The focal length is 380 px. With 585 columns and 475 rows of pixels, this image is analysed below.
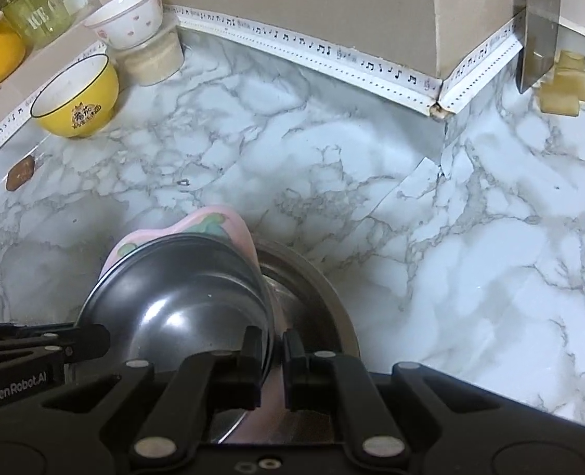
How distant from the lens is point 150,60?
462mm

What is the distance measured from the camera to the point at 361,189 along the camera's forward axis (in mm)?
309

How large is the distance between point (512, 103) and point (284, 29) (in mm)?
239

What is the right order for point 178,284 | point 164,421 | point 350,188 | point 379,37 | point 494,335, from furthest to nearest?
point 350,188
point 379,37
point 494,335
point 178,284
point 164,421

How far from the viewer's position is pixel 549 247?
0.243 metres

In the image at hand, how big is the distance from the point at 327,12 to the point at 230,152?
164 mm

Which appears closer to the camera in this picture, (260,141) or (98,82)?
(260,141)

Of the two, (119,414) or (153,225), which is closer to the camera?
(119,414)

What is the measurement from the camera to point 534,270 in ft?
0.781

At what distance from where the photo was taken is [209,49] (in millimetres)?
464

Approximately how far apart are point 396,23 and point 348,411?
262 mm

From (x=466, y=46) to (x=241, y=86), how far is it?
26.7cm

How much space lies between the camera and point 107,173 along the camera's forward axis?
406 mm

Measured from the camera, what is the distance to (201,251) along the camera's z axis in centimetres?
18.5

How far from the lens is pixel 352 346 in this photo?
7.00 inches

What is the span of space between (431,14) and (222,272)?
0.208 metres

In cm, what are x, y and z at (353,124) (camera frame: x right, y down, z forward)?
(5.8, -10.5, 34.9)

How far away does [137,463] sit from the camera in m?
0.050

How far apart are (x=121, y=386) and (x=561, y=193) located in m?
0.330

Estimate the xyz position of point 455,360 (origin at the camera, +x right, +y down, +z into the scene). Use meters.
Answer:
(0.104, 0.077, 0.221)

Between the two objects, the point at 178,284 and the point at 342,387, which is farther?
the point at 178,284

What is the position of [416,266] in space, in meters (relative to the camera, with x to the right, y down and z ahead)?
(0.087, 0.020, 0.263)

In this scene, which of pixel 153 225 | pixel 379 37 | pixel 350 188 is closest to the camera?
pixel 379 37
